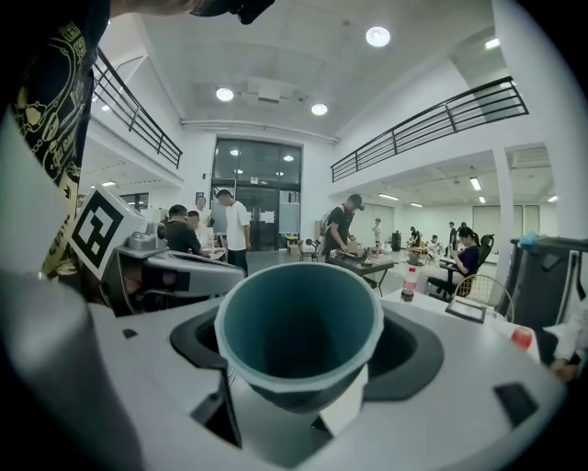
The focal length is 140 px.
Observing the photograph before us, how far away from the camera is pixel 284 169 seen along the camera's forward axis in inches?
212.20

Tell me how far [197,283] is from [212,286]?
0.054ft

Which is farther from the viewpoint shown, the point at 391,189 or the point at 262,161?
the point at 262,161

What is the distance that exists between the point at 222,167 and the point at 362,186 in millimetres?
5042

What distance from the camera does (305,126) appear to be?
4.695 metres

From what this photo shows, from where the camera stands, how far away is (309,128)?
4.802 metres

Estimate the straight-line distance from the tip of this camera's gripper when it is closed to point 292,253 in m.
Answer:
4.884

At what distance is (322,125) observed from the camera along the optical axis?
4.598 meters

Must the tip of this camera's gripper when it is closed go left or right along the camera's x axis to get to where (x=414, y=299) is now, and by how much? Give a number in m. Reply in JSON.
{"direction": "right", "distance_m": 0.565}

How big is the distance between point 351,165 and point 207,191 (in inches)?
204.29

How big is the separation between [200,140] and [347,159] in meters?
5.561

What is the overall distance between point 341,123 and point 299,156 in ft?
7.141

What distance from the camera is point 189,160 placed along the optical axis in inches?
154.78

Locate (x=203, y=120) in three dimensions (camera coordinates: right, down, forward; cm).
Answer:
(-337.5, -403.7, 357.9)

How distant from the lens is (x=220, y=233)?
15.207 feet

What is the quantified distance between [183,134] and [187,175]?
1.734 metres

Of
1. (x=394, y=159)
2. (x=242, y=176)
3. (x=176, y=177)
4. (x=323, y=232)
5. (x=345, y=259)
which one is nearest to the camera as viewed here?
(x=345, y=259)

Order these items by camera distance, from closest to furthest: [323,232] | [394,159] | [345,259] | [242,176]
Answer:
[345,259] < [323,232] < [394,159] < [242,176]

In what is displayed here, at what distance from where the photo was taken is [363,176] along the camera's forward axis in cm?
378.7

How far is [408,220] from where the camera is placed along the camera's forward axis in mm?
5444

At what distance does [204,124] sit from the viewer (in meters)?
3.752

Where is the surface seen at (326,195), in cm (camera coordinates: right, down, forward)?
(123.1, -161.5, 570.9)

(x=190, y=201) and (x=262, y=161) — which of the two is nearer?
(x=190, y=201)

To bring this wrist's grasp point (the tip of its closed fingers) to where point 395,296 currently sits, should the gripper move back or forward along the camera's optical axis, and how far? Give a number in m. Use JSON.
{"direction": "forward", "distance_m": 0.456}

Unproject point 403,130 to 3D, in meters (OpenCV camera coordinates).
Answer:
(2.527, -2.462, 2.352)

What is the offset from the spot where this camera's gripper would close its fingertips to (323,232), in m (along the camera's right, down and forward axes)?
(0.432, -0.073, 2.112)

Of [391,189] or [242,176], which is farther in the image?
[242,176]
